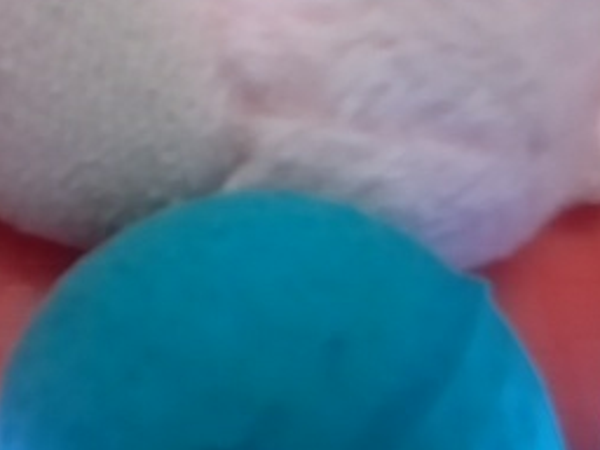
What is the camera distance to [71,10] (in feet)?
0.198

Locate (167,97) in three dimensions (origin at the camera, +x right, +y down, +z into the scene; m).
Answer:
(-0.010, -0.010, 0.061)

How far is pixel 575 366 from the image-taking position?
9.1 centimetres

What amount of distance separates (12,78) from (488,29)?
0.129 ft

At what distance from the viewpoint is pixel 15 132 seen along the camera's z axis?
6.5 cm

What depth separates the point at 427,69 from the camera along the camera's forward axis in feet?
0.203

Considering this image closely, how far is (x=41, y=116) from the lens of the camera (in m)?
0.063

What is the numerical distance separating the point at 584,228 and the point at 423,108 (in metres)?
0.045

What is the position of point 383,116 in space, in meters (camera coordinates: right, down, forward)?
(0.007, -0.009, 0.062)

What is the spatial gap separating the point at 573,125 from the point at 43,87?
4.7 centimetres

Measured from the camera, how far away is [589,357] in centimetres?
9.1

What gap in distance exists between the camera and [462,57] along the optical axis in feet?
0.204

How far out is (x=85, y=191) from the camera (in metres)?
0.066

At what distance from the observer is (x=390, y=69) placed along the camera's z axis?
6.1 cm

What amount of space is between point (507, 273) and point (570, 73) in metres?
0.033

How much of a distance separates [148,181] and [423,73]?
24mm

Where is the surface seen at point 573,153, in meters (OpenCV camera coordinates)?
(0.026, -0.007, 0.072)
